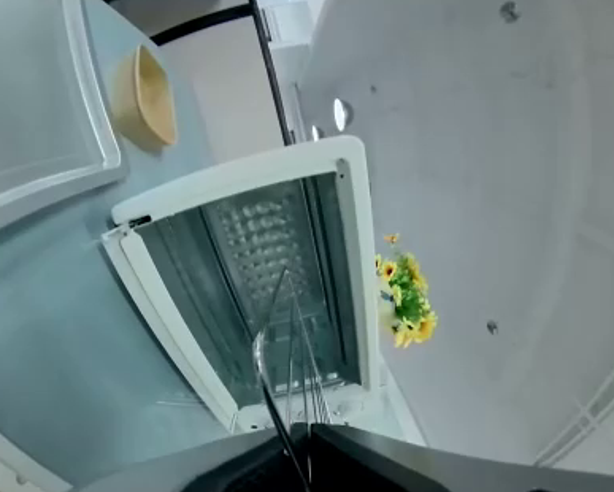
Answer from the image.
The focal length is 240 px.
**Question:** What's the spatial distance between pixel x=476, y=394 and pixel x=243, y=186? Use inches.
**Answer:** about 169.0 in

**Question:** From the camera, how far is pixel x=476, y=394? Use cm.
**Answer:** about 272.5 cm

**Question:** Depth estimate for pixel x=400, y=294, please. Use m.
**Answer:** about 0.378 m

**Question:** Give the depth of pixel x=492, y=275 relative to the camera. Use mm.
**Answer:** about 2838 mm

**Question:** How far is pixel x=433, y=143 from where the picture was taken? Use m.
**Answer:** about 3.498 m

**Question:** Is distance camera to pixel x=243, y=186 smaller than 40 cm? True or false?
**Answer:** true

